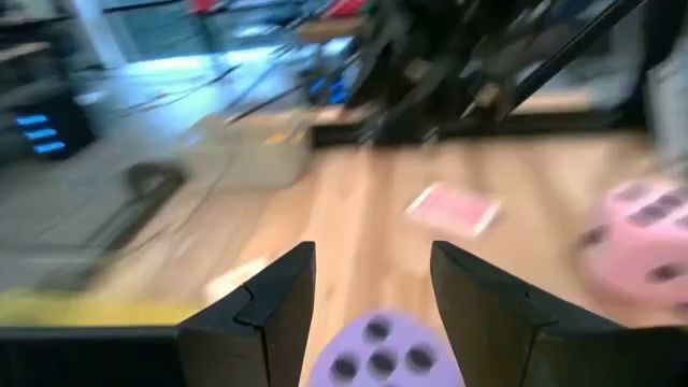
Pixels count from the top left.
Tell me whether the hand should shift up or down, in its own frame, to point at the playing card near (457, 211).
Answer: down
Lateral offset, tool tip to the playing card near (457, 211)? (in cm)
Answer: right 12.1 cm
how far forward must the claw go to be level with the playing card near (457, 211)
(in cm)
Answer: about 28.7 cm
